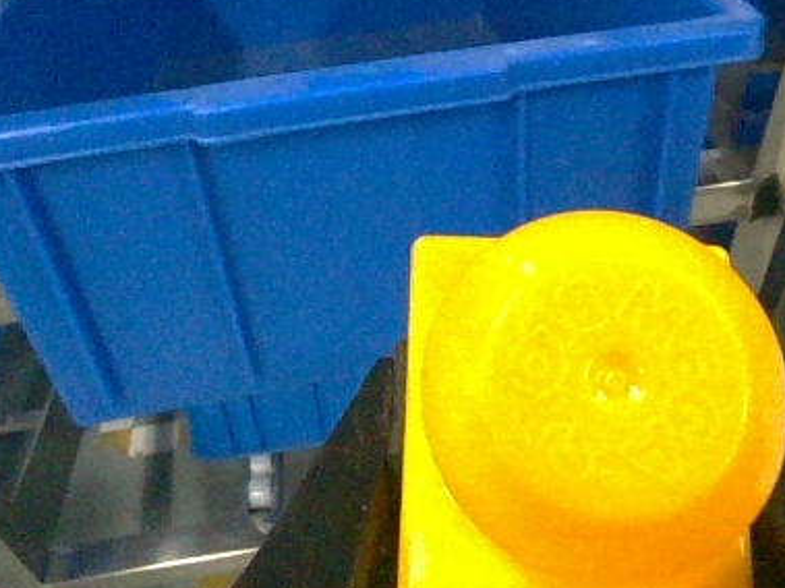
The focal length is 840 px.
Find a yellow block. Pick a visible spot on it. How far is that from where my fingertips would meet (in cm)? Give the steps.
Where the fingertips would meet: at (530, 393), depth ≈ 10.0 cm
Yellow block: at (591, 454), depth ≈ 6.2 cm
Ahead = object depth − fingertip depth = 6.2 − 10.0 = -3.8 cm
Right of the fingertips ≈ 0.1 cm
Down from the fingertips ≈ -0.4 cm
Straight-line distance = √(ahead² + right² + down²) = √((-3.8)² + 0.1² + (-0.4)²) = 3.8 cm
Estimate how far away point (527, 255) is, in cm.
6.8
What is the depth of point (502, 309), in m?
0.066
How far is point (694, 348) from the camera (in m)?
0.065
